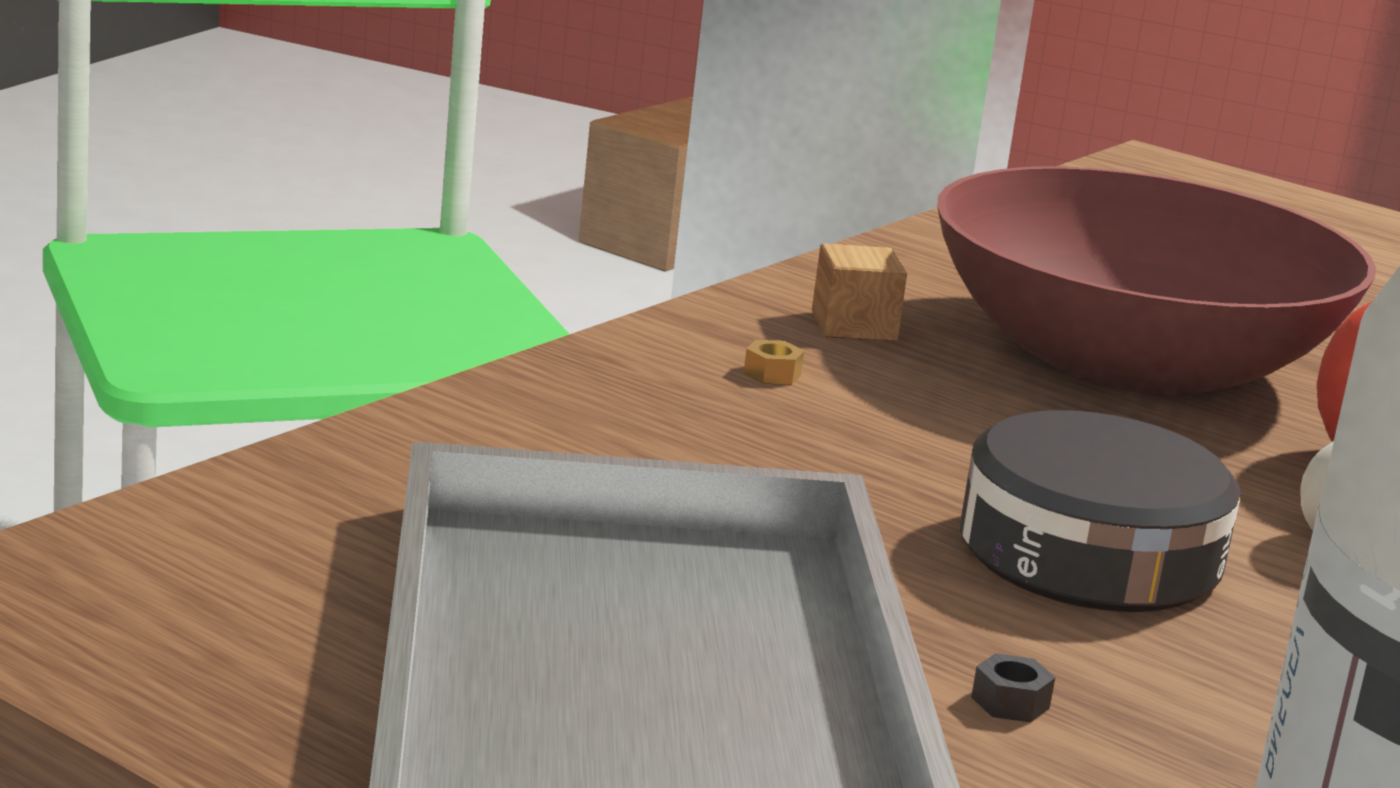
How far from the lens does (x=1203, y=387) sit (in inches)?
35.26

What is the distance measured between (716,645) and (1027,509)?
0.374 ft

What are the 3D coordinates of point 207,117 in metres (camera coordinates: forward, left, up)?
(4.356, 0.903, 0.507)

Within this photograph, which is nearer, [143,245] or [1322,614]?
[1322,614]

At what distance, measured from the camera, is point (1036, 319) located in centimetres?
88.1

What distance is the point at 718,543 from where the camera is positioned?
0.74m

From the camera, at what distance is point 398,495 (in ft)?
2.46

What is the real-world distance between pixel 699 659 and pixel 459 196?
176.8cm

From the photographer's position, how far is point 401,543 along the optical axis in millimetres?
667

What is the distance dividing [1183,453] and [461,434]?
239 mm

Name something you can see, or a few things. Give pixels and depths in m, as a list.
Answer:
- bowl (1150, 258): 1.000 m
- nut (1013, 687): 0.654 m

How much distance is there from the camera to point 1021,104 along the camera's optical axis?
436.5 cm

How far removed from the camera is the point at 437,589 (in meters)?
0.69

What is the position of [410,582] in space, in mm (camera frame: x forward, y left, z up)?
(645, 79, -51)

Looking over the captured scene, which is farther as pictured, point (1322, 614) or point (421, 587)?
point (421, 587)

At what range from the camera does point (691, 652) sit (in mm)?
667

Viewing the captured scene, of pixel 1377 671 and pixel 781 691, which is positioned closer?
pixel 1377 671

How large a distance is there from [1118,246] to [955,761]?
0.42 meters
